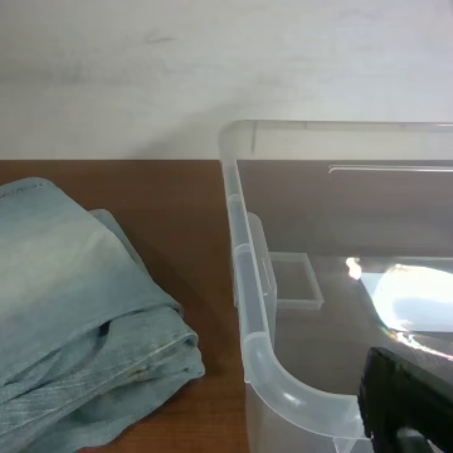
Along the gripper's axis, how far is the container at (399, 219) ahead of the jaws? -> 0.273 metres
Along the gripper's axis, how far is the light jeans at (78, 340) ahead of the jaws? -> 0.131 metres
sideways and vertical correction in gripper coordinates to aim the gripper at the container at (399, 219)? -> 0.216 metres right, 0.088 metres down
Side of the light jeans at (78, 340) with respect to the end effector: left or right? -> left
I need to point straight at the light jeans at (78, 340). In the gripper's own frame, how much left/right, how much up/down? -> 0.056 metres left, 0.107 metres down
